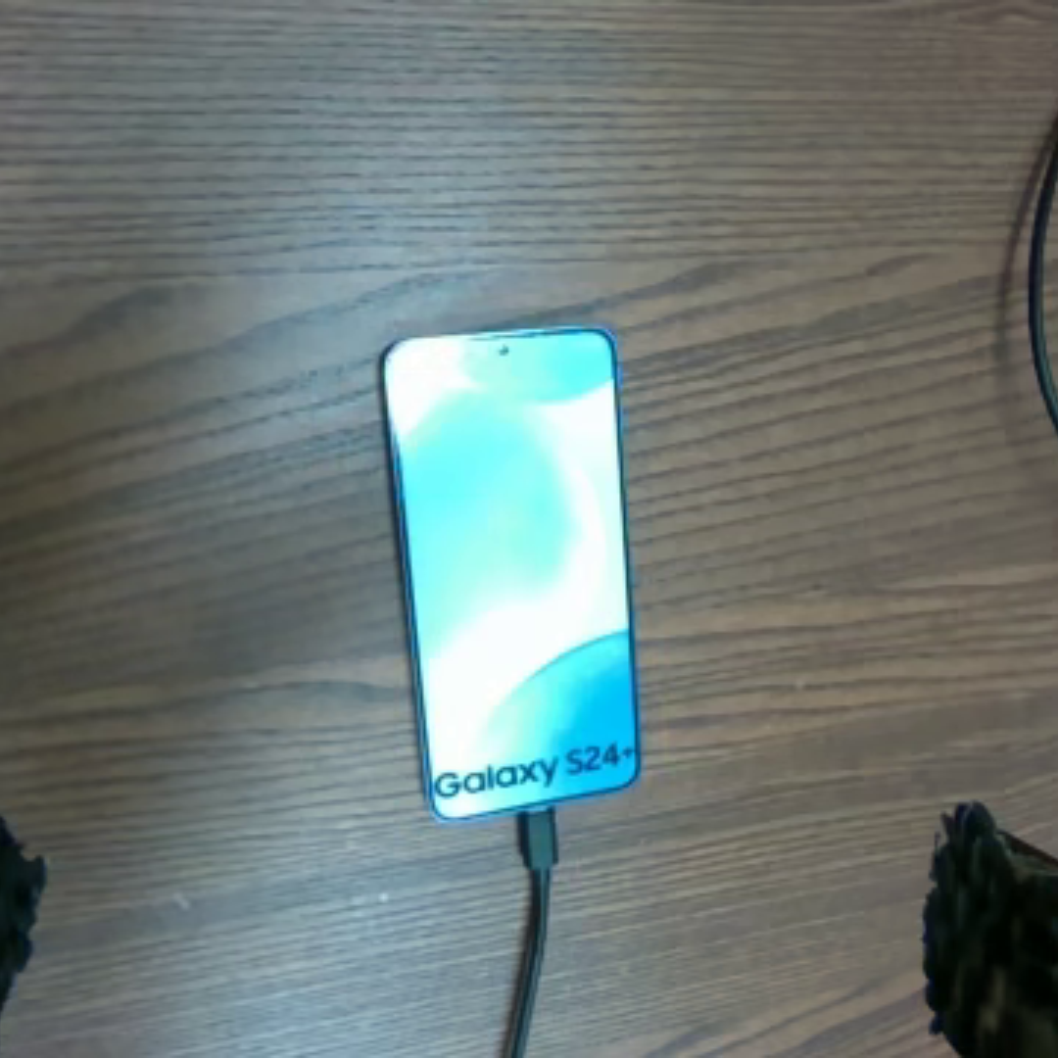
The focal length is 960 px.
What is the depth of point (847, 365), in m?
0.34
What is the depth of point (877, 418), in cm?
34.6
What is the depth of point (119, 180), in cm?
27.2
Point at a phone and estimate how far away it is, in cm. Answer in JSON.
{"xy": [498, 398], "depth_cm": 30.0}
